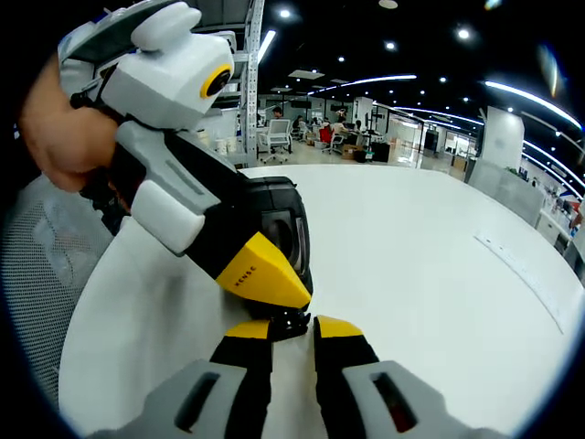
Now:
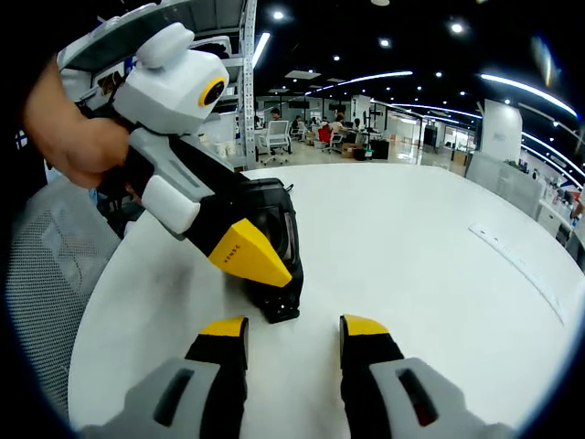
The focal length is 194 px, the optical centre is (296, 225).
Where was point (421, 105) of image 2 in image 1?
[424, 109]
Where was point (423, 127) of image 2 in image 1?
[424, 131]
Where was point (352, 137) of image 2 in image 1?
[353, 139]
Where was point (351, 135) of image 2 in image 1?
[352, 137]
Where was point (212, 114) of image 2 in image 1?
[213, 110]
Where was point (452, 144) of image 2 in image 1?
[452, 150]
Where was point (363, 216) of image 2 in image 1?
[368, 220]
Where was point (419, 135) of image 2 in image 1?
[419, 139]
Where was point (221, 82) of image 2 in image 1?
[227, 71]
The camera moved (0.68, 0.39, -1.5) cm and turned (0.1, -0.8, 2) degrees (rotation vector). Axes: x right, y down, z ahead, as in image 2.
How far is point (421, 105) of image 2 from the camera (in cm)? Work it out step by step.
Same point in image 1: (424, 109)
Lens distortion: too large to triangulate
Depth by eye: about 442.8 cm
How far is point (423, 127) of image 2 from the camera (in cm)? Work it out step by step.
Same point in image 1: (424, 131)
Lens distortion: too large to triangulate
Depth by eye: about 475.1 cm
